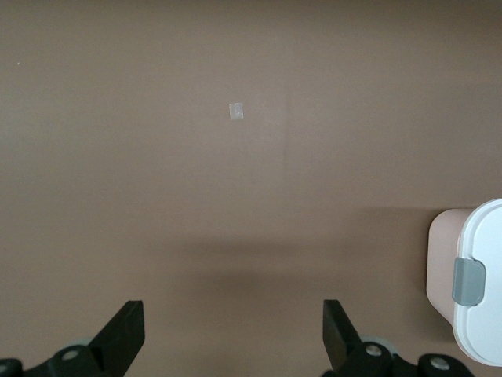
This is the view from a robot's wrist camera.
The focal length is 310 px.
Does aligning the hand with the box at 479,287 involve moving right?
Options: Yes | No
Yes
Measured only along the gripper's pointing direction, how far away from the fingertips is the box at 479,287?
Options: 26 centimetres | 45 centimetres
26 centimetres
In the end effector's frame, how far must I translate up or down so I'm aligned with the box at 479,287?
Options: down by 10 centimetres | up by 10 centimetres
down by 10 centimetres
